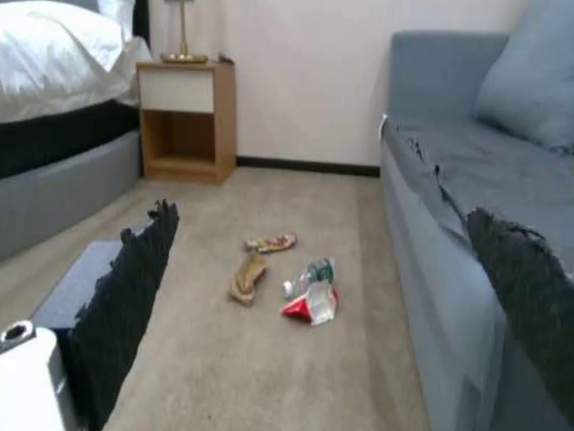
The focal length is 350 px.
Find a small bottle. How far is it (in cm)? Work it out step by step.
Location: (323, 270)
Endpoints: (283, 288), (335, 267)
Span in the image = sqrt((335 - 283)^2 + (288 - 267)^2) = 56 px
Actual span: about 16.1 cm
Depth = focal length * actual span / span in the image = 350 * 16.1 / 56 = 100.6 cm
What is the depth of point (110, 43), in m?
1.371
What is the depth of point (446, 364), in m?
0.582
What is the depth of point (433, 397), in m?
0.652
